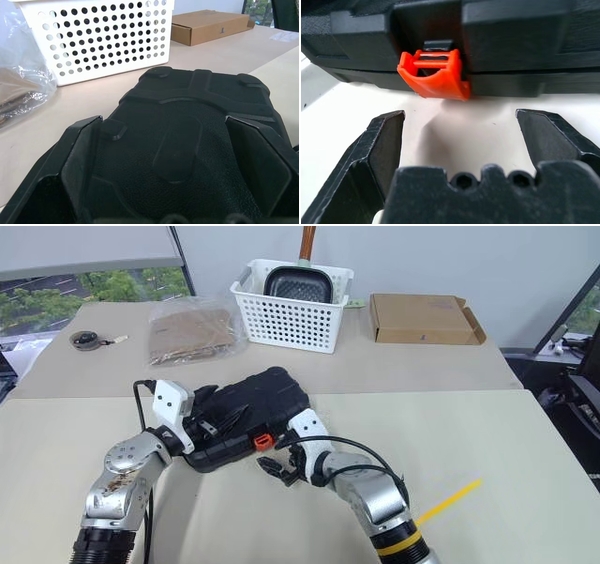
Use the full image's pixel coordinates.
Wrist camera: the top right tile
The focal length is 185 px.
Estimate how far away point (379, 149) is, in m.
0.066
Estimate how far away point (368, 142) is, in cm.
6.4
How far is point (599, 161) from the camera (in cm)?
5.6
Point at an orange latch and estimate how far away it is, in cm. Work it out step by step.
Location: (434, 75)
Edge pixels: (401, 76), (462, 74)
Span in the image = sqrt((462 - 401)^2 + (76 - 74)^2) = 61 px
True span: about 2.7 cm
Depth = focal length * true span / span in the image = 185 * 2.7 / 61 = 8.2 cm
